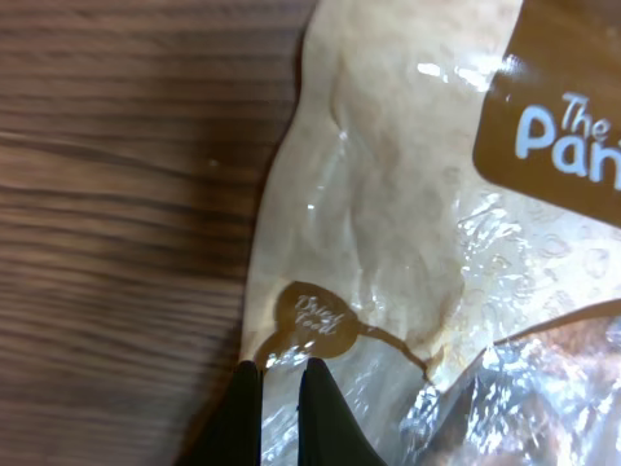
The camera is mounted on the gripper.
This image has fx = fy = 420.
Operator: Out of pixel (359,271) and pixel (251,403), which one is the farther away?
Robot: pixel (359,271)
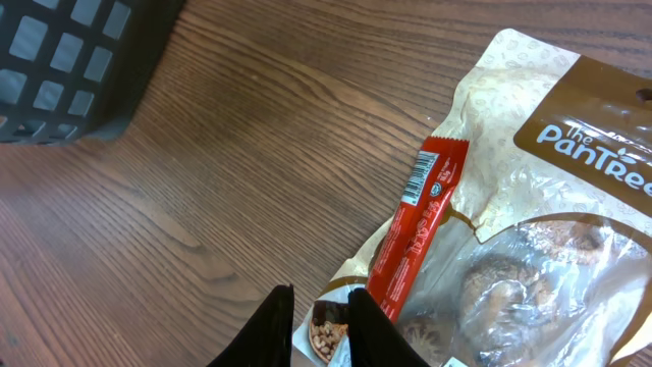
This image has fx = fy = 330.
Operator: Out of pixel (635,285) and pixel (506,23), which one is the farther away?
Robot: pixel (506,23)
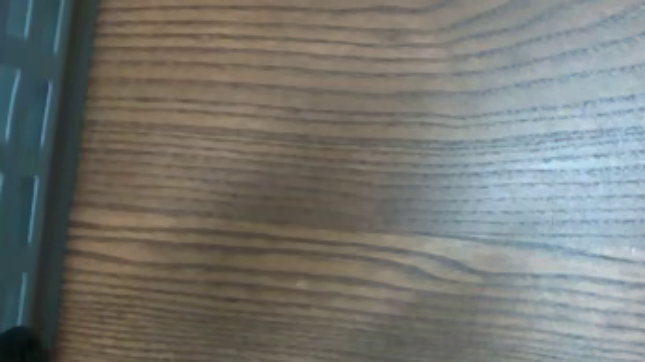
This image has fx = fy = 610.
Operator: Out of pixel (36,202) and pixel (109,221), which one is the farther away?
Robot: pixel (109,221)
